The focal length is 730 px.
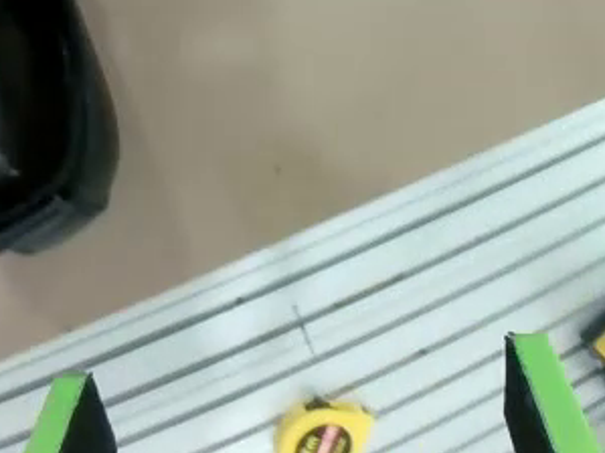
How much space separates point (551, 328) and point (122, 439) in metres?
0.315

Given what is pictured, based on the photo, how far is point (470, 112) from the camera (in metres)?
0.317

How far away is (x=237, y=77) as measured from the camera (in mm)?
286

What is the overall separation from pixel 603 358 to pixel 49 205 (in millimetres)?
455

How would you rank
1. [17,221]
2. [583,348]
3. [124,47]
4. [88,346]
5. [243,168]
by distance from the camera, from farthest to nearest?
[583,348], [88,346], [243,168], [124,47], [17,221]

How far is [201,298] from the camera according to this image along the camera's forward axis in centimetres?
44.9

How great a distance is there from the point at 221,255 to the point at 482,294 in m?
0.257

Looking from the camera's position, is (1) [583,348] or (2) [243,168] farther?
(1) [583,348]

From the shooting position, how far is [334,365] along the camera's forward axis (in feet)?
1.593

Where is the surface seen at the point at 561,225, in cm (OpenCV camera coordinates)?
(18.5, 0.1, 50.6)

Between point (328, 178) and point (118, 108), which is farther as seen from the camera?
point (328, 178)

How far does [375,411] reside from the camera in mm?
492

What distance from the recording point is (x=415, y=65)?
0.999 feet

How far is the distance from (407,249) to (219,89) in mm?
228

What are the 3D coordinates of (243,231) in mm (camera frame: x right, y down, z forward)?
(-24, 2, 302)

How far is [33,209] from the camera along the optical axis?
0.187 metres

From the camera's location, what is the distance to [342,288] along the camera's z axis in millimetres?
473

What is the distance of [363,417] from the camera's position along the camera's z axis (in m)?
0.476

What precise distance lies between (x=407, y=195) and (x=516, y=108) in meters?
0.151

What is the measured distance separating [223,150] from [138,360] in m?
0.207

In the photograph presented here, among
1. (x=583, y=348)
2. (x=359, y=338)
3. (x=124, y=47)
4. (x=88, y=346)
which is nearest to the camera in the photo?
(x=124, y=47)

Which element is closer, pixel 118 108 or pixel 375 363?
pixel 118 108

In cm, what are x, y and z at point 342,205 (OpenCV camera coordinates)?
(1.7, -0.9, 31.2)
